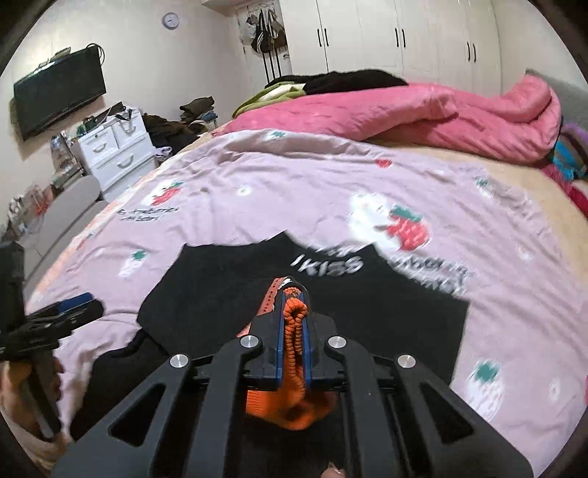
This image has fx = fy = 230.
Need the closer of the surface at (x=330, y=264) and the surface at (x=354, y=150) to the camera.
the surface at (x=330, y=264)
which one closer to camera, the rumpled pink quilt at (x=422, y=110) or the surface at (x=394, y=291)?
the surface at (x=394, y=291)
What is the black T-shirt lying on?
The black T-shirt is lying on the bed, on top of the patterned sheet.
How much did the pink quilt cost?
I can't tell from the photo.
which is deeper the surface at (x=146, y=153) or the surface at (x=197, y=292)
the surface at (x=146, y=153)
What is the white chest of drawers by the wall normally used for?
It is normally used for storing clothes and other belongings.
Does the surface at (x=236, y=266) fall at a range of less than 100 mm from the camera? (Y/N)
N
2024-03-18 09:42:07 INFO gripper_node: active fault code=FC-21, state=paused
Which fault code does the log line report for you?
The log line reports fault code FC-21.
